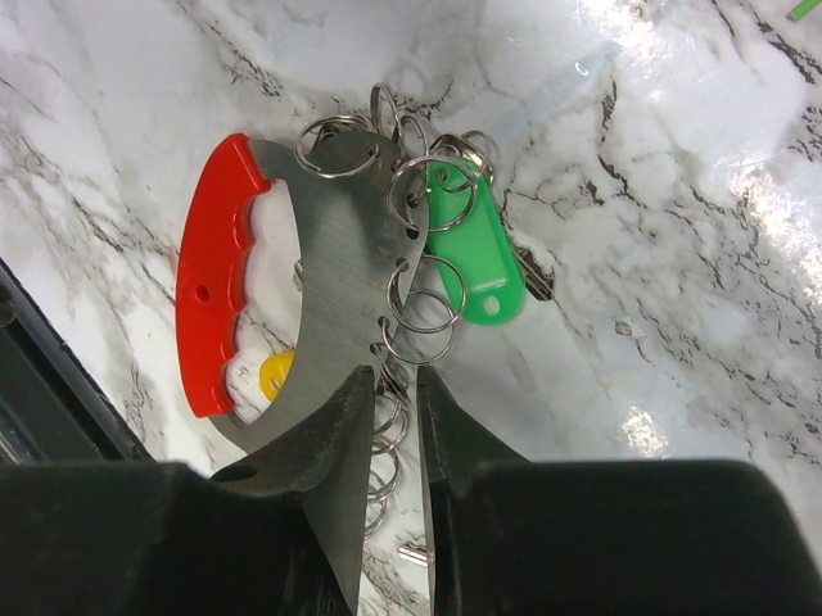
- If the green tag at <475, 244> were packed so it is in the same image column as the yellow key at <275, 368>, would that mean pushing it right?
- No
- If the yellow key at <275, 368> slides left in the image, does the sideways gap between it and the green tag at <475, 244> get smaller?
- No
